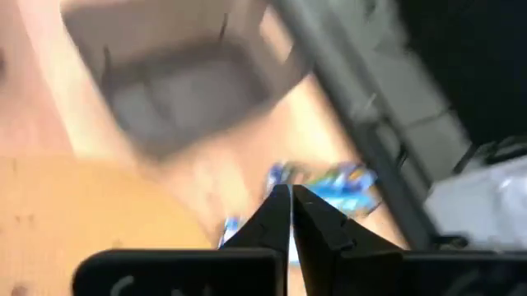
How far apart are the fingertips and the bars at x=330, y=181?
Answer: About 7.9 inches
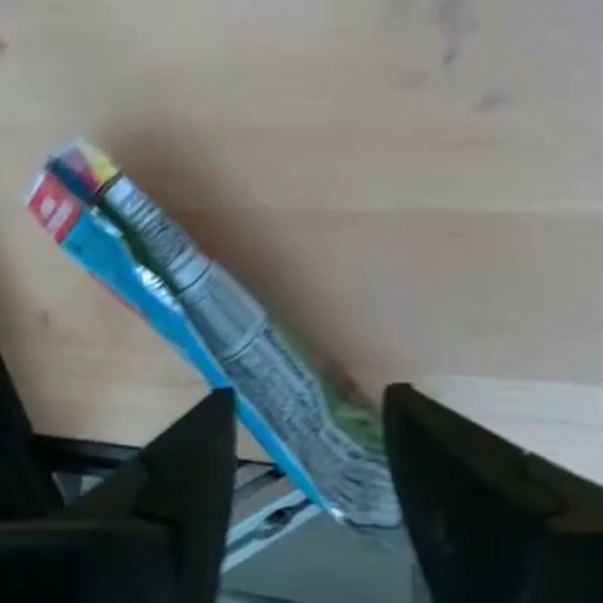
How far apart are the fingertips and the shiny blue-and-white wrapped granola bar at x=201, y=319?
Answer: About 1.5 inches
